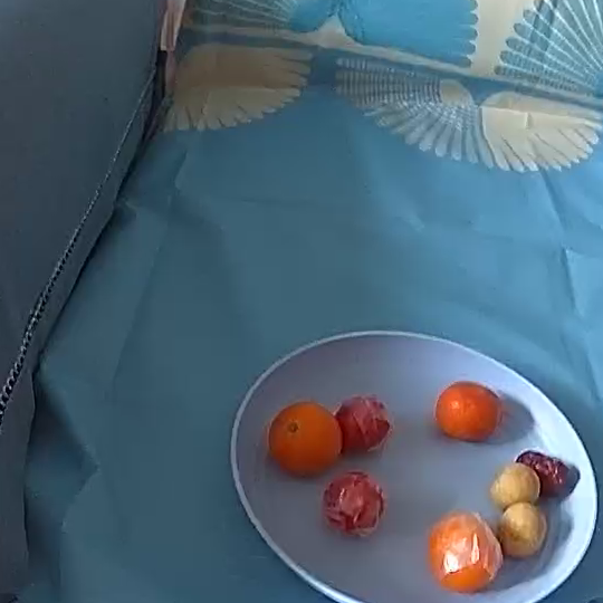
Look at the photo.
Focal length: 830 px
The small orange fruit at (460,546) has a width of 3.5 centimetres.
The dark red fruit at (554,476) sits 43.4 centimetres from the camera.
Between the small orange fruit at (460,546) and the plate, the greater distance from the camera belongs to the plate.
